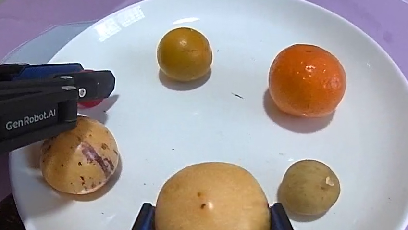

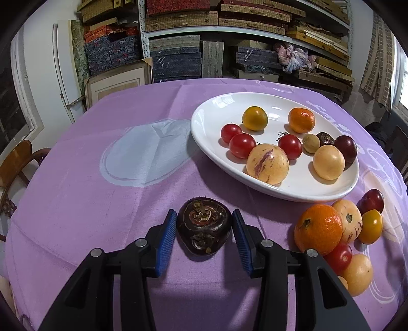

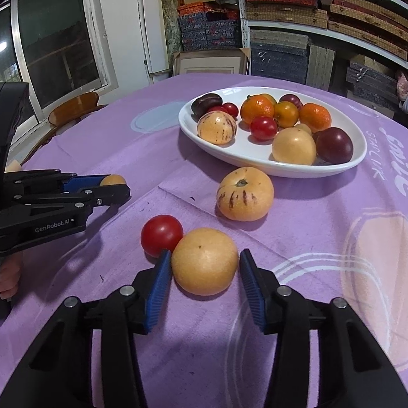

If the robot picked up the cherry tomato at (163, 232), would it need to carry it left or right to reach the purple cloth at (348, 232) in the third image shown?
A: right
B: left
A
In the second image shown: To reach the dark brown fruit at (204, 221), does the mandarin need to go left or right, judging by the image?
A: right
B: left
B
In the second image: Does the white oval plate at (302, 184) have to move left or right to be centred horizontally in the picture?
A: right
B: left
B
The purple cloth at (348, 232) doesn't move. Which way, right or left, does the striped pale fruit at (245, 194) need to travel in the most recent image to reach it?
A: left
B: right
B
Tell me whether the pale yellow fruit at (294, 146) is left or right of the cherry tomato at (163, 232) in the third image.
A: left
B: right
B
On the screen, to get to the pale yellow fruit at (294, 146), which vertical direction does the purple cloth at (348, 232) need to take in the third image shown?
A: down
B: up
B
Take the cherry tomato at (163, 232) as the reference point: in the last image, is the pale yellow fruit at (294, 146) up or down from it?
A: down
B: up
B
